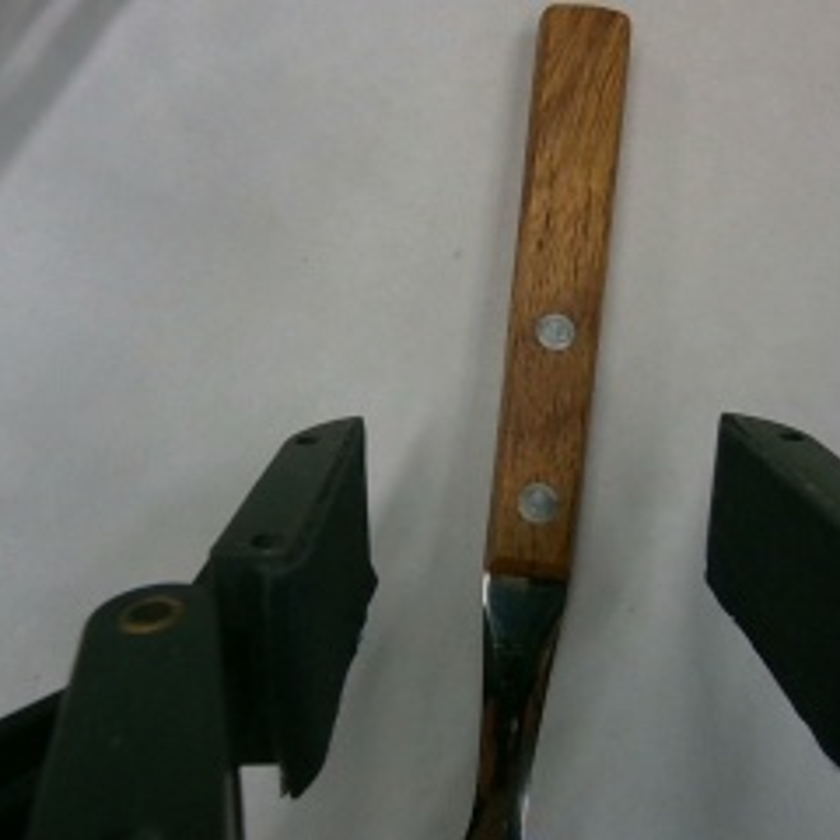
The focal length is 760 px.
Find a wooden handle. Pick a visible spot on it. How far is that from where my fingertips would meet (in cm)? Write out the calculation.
Where the fingertips would meet: at (543, 471), depth: about 11.4 cm
Wooden handle: at (568, 306), depth: about 11.9 cm
Ahead = object depth - fingertip depth = 11.9 - 11.4 = 0.5 cm
Right of the fingertips: about 0.4 cm
Down from the fingertips: about -2.5 cm
Distance = sqrt(ahead^2 + right^2 + down^2) = sqrt(0.5^2 + 0.4^2 + (-2.5)^2) = 2.6 cm
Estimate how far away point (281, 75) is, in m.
0.136
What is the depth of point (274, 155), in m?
0.133
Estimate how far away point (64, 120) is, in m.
0.132
